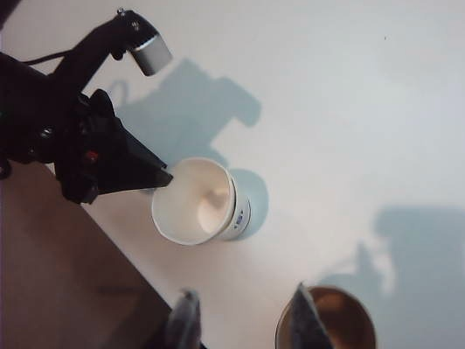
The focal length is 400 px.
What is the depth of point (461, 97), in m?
0.424
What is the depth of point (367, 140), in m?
0.429
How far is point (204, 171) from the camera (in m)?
0.380
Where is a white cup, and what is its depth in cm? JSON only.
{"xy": [203, 206], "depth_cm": 42.1}
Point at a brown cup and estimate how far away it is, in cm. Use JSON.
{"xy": [343, 314], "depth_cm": 36.9}
